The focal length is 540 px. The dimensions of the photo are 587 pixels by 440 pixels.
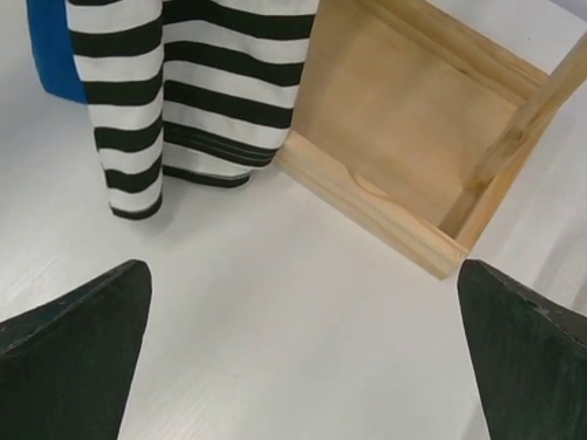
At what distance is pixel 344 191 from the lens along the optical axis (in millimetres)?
475

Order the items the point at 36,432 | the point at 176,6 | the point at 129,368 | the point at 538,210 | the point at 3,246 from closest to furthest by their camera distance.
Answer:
the point at 36,432 < the point at 129,368 < the point at 176,6 < the point at 3,246 < the point at 538,210

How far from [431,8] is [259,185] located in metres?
0.263

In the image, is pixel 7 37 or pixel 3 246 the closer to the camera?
pixel 3 246

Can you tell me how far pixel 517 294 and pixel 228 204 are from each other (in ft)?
1.343

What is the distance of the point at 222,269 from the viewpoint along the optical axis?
48.3cm

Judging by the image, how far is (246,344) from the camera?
460mm

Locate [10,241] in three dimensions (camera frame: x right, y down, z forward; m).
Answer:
(-0.247, 0.019, 0.478)

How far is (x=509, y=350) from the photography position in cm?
11.1

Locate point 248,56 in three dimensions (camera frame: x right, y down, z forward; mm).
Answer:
(-34, -124, 406)

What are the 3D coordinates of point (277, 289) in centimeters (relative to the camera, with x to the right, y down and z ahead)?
(-1.3, 6.1, 48.0)

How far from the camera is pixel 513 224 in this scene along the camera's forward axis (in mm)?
522

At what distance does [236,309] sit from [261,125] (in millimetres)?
159

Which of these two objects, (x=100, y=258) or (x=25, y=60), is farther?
(x=25, y=60)

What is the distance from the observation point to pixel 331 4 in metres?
0.604

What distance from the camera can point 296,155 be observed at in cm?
48.1

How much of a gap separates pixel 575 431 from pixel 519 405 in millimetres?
23

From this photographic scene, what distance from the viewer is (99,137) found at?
0.400m

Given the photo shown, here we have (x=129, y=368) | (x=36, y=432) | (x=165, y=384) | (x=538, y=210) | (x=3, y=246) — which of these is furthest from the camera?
(x=538, y=210)

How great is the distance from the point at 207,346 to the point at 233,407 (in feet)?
0.177

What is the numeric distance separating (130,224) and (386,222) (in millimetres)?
229

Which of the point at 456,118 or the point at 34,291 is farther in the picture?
the point at 456,118

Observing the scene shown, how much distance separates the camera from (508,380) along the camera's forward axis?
0.112 meters
